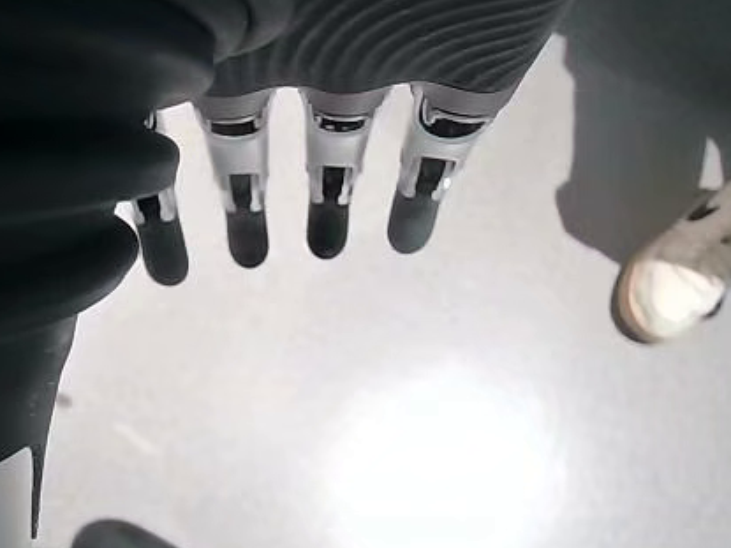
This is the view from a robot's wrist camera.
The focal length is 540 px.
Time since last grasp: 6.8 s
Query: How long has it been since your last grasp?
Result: It has been 6.8 s since my last grasp.
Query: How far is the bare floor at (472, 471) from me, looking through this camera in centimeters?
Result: 57.4
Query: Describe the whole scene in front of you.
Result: Four grey robotic fingers with dark tips hang from a black, ridged hand at the top, and dark, folded-looking material fills the left side. Below them is a pale, shiny floor with a bright patch of reflected light. A light-coloured shoe shows on the right, and part of a dark rounded object is visible at the bottom left.
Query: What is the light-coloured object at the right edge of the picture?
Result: A shoe.
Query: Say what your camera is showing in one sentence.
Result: My camera is looking down past the dark-tipped fingers of a robotic hand at a pale floor, with someone's shoe off to one side.
